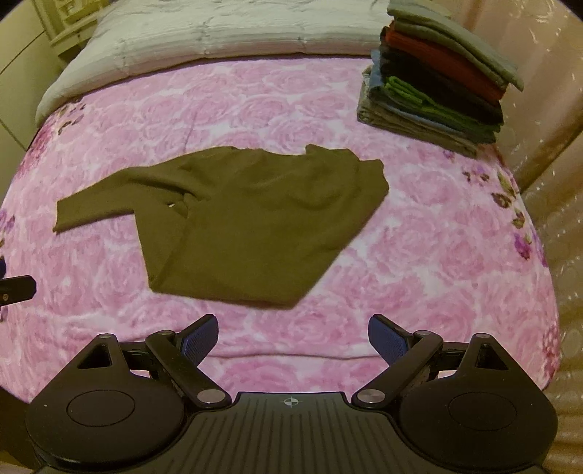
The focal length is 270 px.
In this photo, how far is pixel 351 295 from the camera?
1.317 ft

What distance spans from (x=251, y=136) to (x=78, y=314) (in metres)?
0.495

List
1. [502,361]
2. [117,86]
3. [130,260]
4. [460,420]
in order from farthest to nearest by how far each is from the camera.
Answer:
1. [117,86]
2. [130,260]
3. [502,361]
4. [460,420]

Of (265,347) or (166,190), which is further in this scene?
(166,190)

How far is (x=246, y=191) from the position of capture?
0.457 m

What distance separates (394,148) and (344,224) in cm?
22.9

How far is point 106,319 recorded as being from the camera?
0.383 meters

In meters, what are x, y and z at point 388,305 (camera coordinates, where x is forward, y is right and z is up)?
(0.390, 0.153, -0.076)

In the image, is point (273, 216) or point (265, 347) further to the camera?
point (273, 216)

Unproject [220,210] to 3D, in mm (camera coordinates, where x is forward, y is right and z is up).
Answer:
(446, -112, 74)

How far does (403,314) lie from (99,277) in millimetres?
523

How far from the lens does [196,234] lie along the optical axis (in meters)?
0.433

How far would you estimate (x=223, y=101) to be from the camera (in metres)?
0.583

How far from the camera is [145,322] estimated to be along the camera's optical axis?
0.383 meters

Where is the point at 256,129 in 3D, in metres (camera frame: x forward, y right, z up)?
(0.545, -0.066, 0.269)

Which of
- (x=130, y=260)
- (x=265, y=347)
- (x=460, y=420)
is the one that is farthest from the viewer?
(x=130, y=260)

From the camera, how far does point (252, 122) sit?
554 millimetres

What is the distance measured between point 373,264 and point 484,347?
0.353 metres

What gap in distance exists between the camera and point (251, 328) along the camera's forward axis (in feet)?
1.260

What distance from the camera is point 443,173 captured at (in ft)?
1.586

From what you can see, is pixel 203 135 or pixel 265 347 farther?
pixel 203 135

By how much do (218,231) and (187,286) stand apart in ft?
0.331

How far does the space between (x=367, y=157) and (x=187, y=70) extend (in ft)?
1.959
